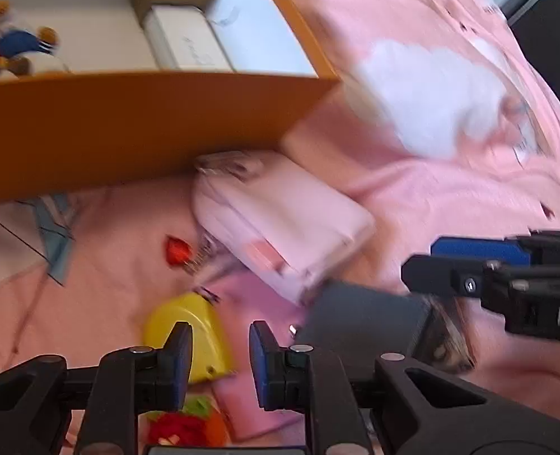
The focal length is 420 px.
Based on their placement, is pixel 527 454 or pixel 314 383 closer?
pixel 527 454

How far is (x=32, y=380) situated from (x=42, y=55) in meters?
0.224

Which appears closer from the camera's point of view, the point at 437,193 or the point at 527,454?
the point at 527,454

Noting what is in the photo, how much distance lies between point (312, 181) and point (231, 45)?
0.520 ft

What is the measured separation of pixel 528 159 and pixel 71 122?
38.7 cm

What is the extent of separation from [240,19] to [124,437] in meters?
0.352

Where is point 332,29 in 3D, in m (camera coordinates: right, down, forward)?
(0.052, -0.178, 0.348)

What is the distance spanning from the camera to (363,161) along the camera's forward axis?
354 mm

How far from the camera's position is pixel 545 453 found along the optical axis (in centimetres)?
5.5

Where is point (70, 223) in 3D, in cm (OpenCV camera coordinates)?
(-13.6, -0.3, 24.7)

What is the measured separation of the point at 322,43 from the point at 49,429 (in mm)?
365

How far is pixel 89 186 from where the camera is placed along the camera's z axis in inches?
10.24

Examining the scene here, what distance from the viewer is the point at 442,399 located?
82mm

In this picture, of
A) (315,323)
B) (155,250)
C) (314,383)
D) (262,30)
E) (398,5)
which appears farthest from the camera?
(398,5)

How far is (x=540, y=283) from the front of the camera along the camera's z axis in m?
0.131

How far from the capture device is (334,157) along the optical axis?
354 mm

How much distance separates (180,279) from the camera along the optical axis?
0.873ft

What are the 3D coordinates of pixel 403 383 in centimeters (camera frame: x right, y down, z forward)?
(2.8, 3.3, 8.4)

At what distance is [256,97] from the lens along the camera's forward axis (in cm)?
25.1

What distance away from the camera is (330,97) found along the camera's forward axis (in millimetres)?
334

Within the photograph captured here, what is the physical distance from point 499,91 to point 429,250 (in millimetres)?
182

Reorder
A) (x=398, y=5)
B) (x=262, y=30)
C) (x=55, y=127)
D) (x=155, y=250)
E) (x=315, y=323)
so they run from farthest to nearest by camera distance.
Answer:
1. (x=398, y=5)
2. (x=262, y=30)
3. (x=155, y=250)
4. (x=315, y=323)
5. (x=55, y=127)

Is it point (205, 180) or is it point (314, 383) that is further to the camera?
point (205, 180)
